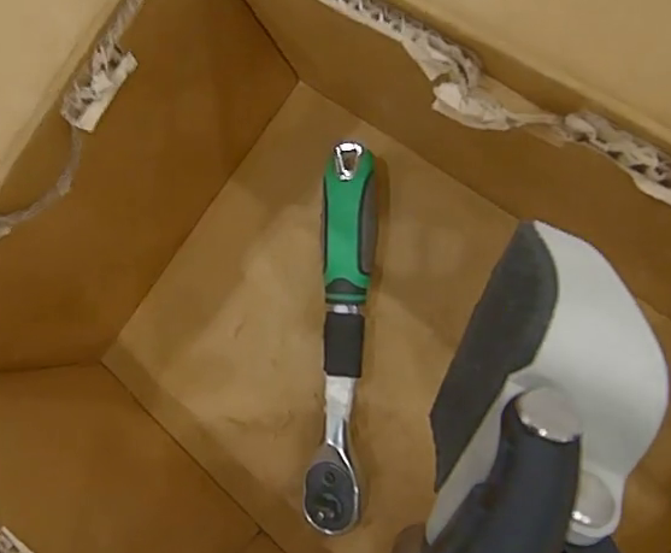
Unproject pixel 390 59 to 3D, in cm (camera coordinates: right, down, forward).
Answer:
(2.0, -7.5, 20.5)

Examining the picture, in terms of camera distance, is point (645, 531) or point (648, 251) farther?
point (645, 531)

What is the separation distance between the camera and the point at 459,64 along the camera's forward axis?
18.0 cm

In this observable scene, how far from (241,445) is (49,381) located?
0.371 feet

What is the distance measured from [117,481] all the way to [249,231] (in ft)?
0.492

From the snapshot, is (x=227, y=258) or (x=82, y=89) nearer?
(x=82, y=89)

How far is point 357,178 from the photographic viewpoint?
31.0 cm

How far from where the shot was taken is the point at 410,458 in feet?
1.053

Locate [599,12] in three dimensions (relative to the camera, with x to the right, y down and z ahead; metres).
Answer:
(0.069, -0.068, 0.154)

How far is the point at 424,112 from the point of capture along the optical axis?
24.6 cm

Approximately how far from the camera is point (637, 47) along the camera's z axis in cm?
15.3

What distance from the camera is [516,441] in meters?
0.082

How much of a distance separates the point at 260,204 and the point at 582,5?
0.222 m

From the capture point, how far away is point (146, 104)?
24.0cm

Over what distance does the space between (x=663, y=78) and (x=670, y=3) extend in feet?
0.062

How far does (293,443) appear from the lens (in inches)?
13.16
